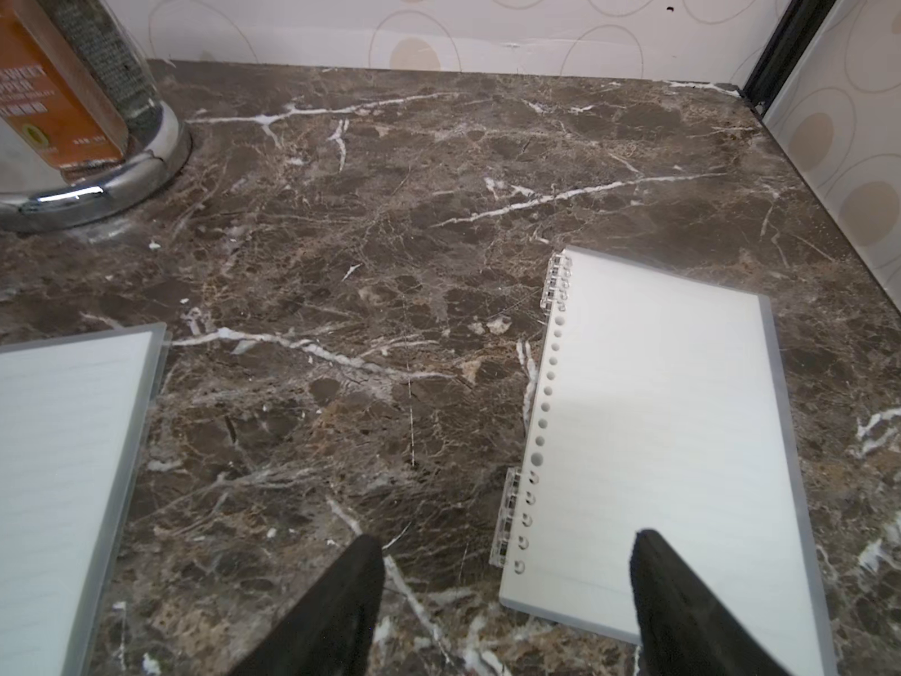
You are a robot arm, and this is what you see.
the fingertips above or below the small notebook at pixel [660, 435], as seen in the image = Below.
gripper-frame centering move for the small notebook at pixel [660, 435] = Right: 9 cm; down: 6 cm.
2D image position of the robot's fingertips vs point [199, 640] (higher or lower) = Higher.
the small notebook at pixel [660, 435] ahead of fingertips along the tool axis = 11 cm.
